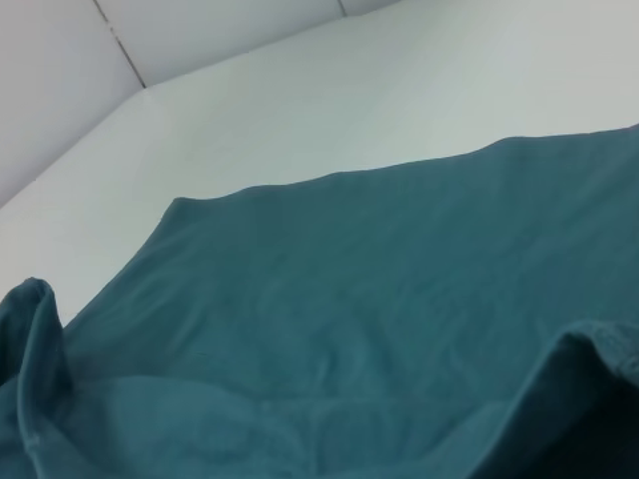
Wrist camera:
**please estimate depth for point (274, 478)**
Depth: 36.9cm.

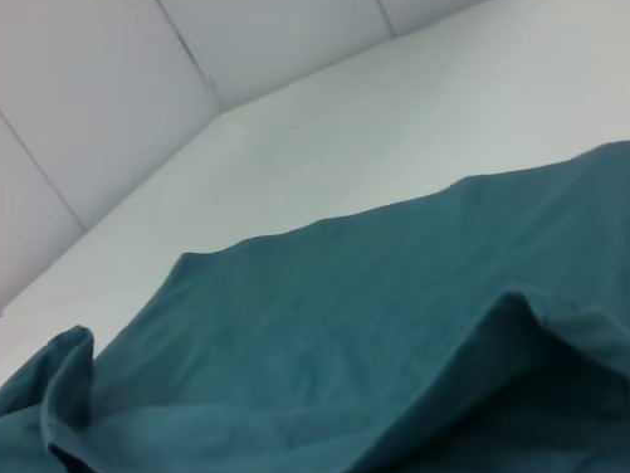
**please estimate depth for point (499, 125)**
Depth: 66.1cm.

